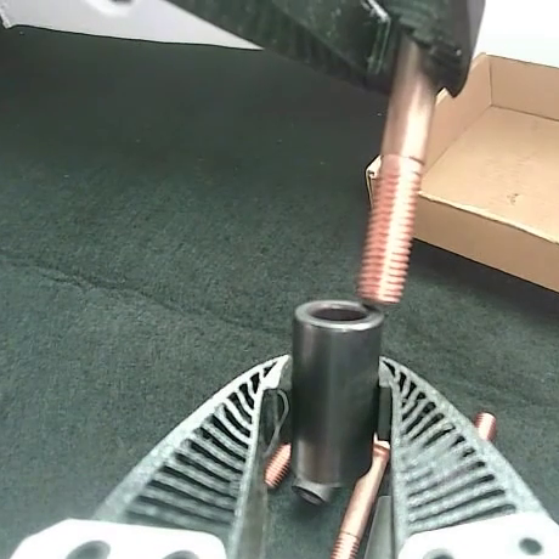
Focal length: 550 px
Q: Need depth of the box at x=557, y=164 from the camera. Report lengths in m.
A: About 0.367m
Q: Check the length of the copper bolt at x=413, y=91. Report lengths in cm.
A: About 5.8cm
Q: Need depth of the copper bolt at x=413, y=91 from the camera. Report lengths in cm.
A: About 12.4cm
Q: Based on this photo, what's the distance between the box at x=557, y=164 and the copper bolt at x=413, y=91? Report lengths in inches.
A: About 10.8in
